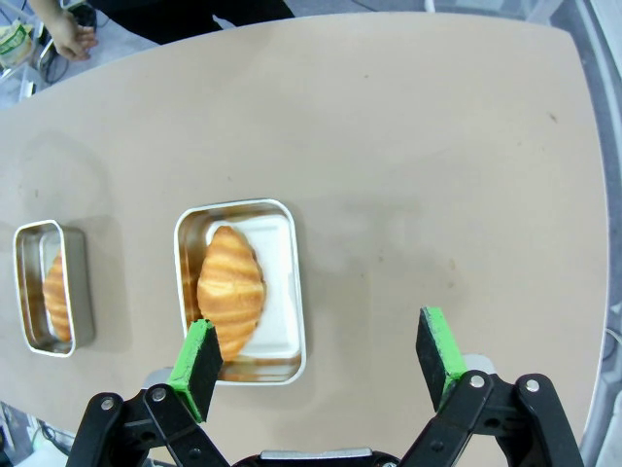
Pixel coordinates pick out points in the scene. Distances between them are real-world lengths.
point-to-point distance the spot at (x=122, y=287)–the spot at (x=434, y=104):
0.45 metres
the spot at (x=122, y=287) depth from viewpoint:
0.42 metres
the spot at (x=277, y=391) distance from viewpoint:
0.39 metres
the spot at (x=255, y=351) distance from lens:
0.39 metres
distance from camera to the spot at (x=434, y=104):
0.36 metres
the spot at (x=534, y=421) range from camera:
0.07 metres
